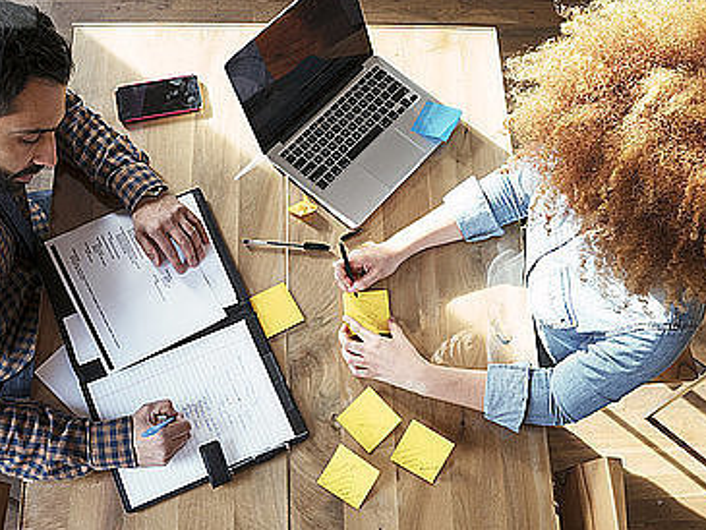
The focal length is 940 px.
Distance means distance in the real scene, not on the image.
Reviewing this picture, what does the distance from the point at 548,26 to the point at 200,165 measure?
5.29 ft

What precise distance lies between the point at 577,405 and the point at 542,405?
60 mm

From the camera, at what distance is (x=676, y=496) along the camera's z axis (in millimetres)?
2384

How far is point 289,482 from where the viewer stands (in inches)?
59.6

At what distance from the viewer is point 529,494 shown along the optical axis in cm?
152

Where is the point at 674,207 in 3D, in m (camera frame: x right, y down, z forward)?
(0.42, -0.07, 1.24)

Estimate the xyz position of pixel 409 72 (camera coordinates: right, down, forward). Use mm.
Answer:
(112, -384, 1883)

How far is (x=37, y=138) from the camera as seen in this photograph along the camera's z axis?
1468 millimetres

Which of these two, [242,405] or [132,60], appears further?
[132,60]

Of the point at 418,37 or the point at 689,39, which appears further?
the point at 418,37

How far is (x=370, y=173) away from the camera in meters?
1.79

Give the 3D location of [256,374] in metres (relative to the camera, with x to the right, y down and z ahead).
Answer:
(-0.16, 0.19, 1.59)

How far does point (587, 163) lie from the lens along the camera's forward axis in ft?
4.23

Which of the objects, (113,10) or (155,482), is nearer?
(155,482)

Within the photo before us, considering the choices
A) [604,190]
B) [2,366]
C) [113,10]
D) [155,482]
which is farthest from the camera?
[113,10]

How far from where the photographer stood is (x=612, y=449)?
2406mm

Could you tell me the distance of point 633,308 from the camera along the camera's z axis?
1.52 m

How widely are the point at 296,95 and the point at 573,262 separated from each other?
1.98 feet

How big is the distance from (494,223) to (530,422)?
1.19ft

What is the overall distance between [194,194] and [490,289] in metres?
0.57

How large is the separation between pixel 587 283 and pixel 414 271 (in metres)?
0.33

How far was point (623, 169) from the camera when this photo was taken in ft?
4.08

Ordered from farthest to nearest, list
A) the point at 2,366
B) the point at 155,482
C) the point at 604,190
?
the point at 2,366 > the point at 155,482 > the point at 604,190
